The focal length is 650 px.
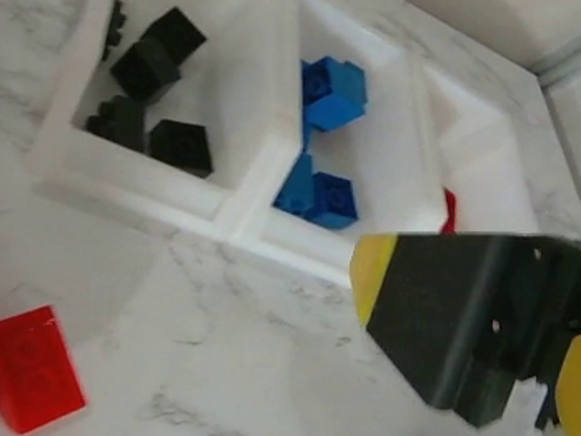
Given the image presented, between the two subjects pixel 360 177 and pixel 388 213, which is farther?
pixel 360 177

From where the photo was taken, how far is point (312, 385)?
0.406 metres

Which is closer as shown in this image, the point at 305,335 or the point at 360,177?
the point at 305,335

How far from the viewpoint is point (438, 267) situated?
21.5cm

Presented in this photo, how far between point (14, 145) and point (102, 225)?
0.064 metres

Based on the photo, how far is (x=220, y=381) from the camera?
363 mm

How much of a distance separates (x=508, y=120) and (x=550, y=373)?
1.243ft

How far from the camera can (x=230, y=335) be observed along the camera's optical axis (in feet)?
1.247

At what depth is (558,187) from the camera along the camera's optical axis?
765 millimetres

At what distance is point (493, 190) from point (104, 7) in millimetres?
349

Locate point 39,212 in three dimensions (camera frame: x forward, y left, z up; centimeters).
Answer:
(32.8, 13.0, 0.3)

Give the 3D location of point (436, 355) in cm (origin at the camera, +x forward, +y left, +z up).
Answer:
(21.3, -4.5, -4.2)

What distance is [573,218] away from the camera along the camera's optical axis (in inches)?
29.78

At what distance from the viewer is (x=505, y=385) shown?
0.692ft

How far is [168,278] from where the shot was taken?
0.366 m

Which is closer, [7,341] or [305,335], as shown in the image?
[7,341]

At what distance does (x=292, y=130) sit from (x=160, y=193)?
0.265 feet
